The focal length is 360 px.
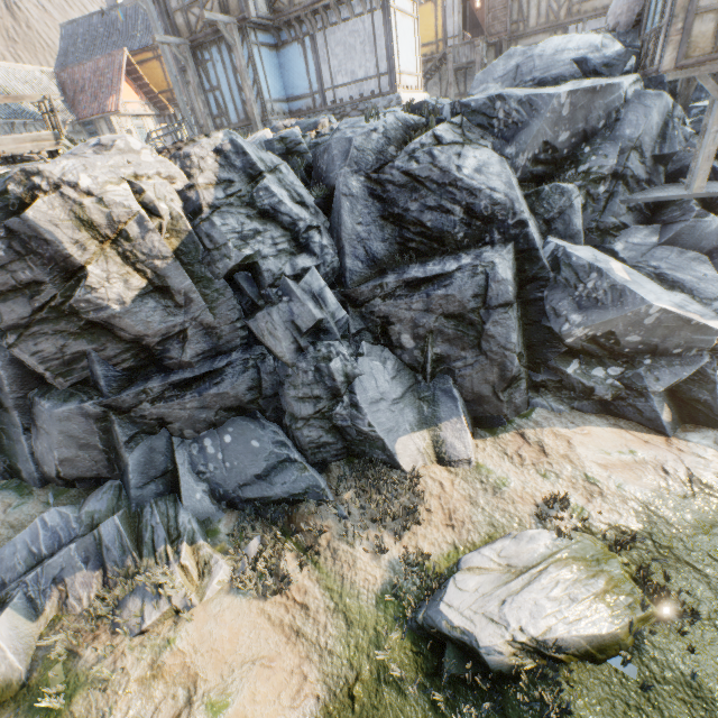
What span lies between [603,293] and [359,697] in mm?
10131

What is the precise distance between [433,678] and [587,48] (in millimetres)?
16904

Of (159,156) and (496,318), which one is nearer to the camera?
(159,156)

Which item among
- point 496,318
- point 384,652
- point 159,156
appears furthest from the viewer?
point 496,318

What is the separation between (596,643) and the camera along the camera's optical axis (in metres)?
5.92

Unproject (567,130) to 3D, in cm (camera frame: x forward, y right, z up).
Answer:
(997, 578, 634)

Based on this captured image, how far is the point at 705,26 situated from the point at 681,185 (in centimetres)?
409

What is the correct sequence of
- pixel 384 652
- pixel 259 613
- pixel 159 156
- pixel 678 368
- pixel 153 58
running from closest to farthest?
1. pixel 384 652
2. pixel 259 613
3. pixel 159 156
4. pixel 678 368
5. pixel 153 58

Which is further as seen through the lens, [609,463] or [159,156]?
[609,463]

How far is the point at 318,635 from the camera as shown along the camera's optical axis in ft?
21.5

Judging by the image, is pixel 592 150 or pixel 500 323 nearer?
pixel 500 323

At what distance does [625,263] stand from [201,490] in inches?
541

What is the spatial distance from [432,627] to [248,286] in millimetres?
7658

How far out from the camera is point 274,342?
816 centimetres

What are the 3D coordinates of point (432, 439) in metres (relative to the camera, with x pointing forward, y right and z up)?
(9.18, 1.88, -2.05)

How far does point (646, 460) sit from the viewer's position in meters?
9.04

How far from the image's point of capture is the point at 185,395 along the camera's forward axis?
852 centimetres

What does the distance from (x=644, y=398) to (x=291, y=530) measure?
10.3 meters

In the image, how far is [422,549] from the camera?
24.6 feet

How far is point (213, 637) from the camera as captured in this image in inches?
251

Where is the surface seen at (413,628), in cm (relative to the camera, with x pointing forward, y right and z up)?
(652, 99, -490)

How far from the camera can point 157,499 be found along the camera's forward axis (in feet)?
28.4

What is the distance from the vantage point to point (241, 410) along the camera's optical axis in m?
8.96
